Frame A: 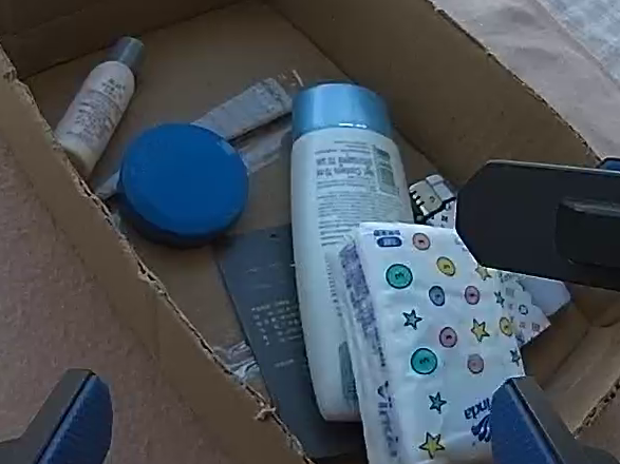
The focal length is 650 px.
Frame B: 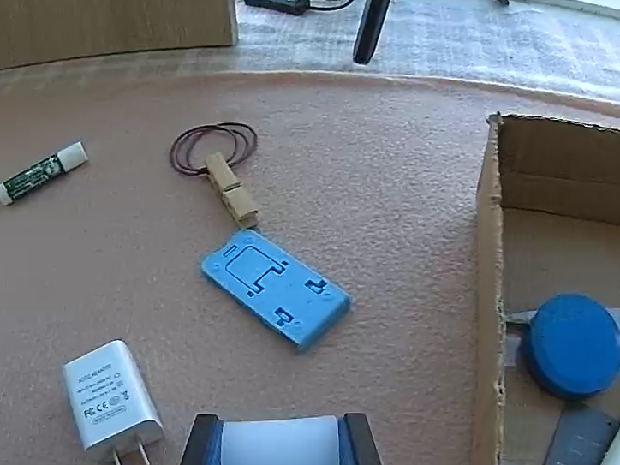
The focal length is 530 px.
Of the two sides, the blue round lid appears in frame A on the left.
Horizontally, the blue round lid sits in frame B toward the right.
